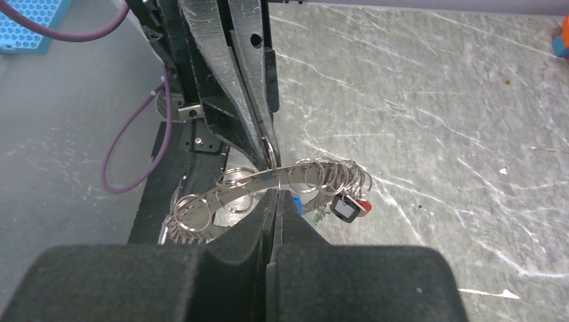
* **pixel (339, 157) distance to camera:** 47 cm
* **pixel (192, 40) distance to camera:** 19 cm
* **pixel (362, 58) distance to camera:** 54 cm
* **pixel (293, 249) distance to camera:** 3 cm
